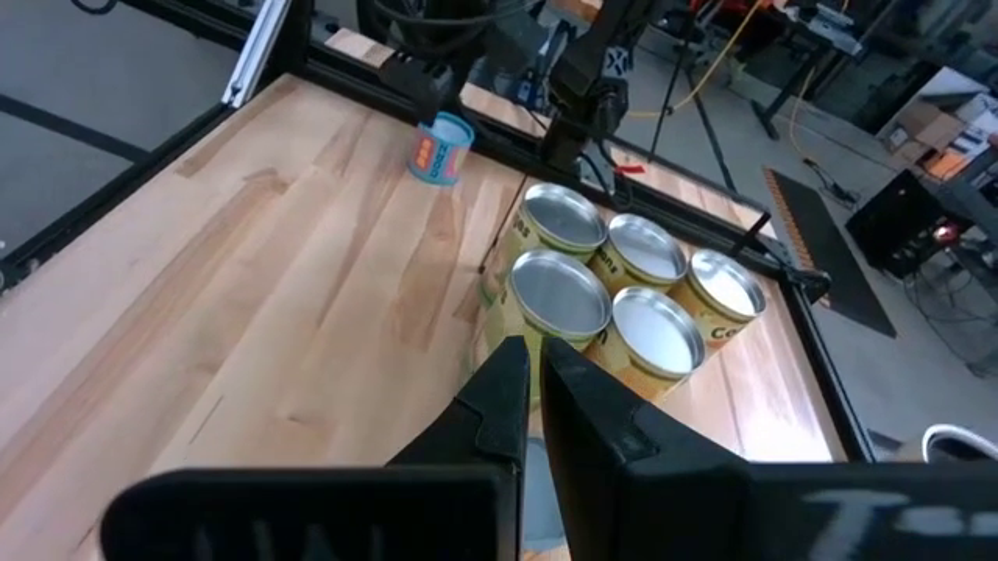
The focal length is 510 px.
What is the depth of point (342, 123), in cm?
59.5
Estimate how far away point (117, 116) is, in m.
1.703
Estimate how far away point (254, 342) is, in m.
0.367
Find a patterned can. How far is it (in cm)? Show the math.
Pixel: (640, 259)
Edges: (604, 245), (676, 281)
Apparent size = sqrt((676 - 604)^2 + (281 - 245)^2) = 80 px
True size ≈ 5.8 cm
Depth = focal length * true size / apparent size = 510 * 5.8 / 80 = 37.0 cm
